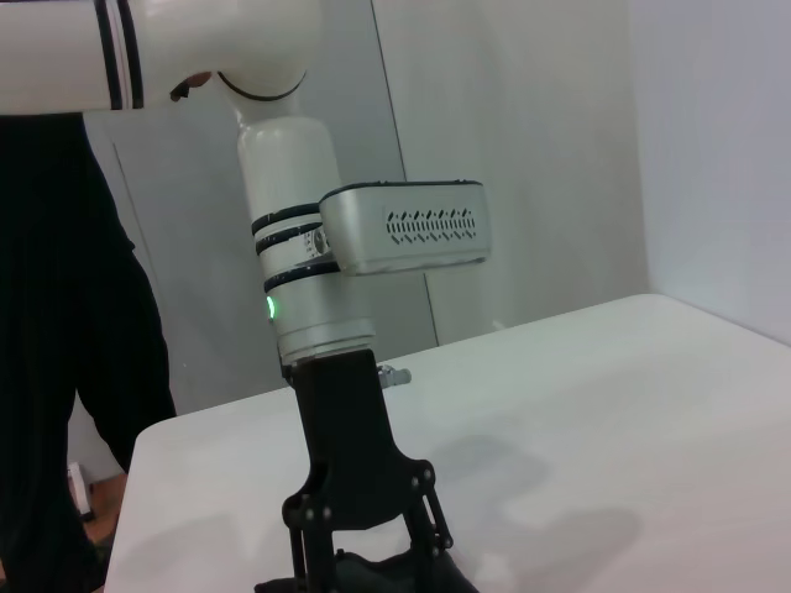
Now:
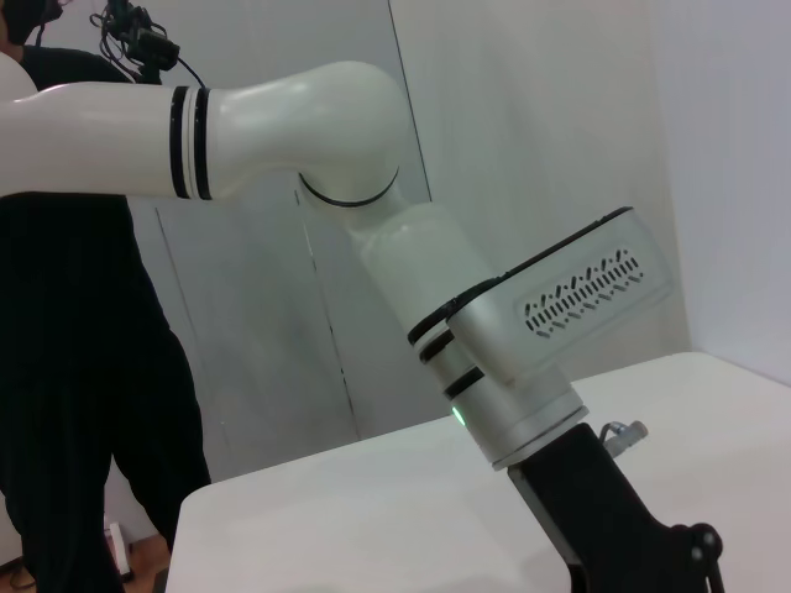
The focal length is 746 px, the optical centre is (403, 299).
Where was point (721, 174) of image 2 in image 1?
[685, 114]
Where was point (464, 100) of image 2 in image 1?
[433, 38]
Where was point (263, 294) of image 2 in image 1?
[226, 235]
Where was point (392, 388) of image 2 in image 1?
hidden
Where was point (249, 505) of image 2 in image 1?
[205, 440]
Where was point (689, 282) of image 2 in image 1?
[650, 224]
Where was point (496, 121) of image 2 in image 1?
[465, 60]
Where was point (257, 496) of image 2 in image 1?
[214, 430]
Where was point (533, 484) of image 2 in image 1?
moved
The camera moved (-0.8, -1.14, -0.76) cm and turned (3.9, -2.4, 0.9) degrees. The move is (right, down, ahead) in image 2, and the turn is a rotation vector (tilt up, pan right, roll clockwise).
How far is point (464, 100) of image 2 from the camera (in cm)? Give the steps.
In image 1: (433, 38)
Lens distortion: small
With the camera's turn undone = (433, 38) rotated by (-3.9, 2.4, -0.9) degrees = (460, 93)
Shift in y = 93 − 100 = -7 px, too small to triangulate
Depth by eye ≈ 157.2 cm
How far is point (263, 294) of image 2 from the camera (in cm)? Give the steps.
In image 1: (226, 235)
Lens distortion: small
With the camera's turn undone = (226, 235) rotated by (-3.9, 2.4, -0.9) degrees = (259, 289)
Shift in y = 289 − 294 = -5 px, too small to triangulate
Depth by eye ≈ 190.9 cm
